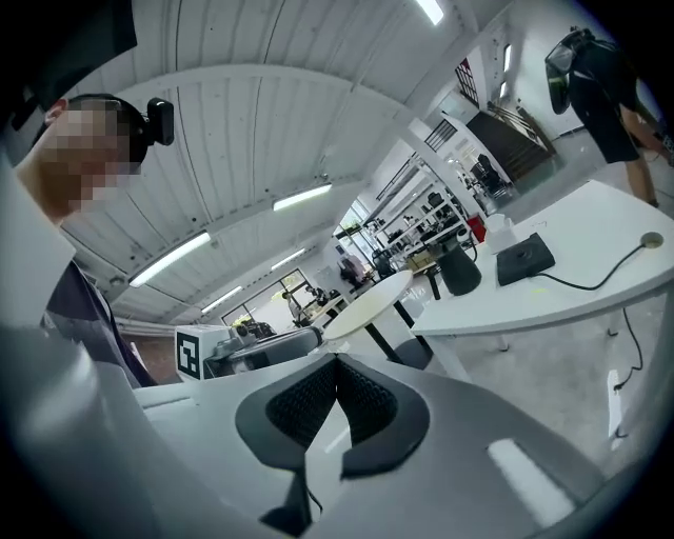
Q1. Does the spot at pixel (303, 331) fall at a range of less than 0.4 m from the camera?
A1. Yes.

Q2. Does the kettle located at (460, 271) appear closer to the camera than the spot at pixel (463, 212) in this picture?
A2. Yes.

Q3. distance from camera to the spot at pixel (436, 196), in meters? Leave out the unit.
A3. 4.245

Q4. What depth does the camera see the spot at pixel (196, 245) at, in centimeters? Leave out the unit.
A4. 162.0

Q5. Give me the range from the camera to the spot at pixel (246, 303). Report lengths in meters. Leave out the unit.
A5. 4.521

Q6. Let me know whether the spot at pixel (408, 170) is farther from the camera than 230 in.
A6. No.

